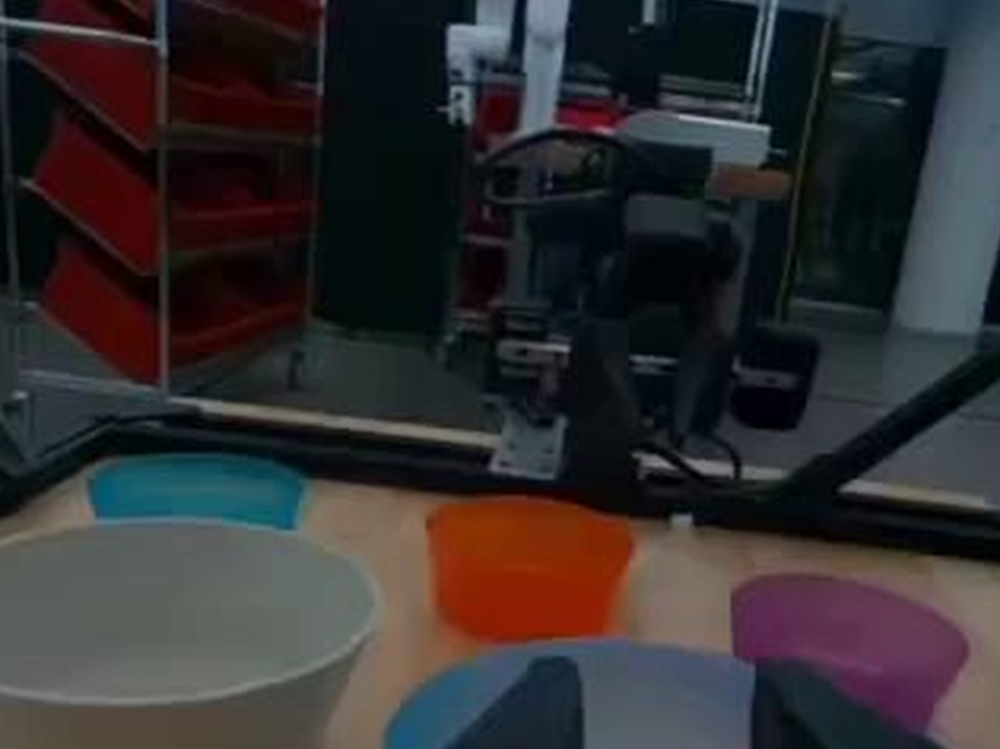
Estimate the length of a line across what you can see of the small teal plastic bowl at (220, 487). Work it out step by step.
Physical size ~ 11.9 cm
Edges: (90, 482), (302, 494)
Size in the image = sqrt((302 - 90)**2 + (494 - 482)**2) = 212 px
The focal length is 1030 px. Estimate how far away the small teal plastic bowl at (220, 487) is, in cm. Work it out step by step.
Distance = focal length * physical size / size in the image = 1030 * 11.9 / 212 = 57.8 cm
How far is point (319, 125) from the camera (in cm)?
396.0
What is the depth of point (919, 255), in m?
5.050
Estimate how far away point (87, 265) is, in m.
3.140
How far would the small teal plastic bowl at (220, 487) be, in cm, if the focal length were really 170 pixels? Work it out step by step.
Distance = focal length * physical size / size in the image = 170 * 11.9 / 212 = 9.5 cm
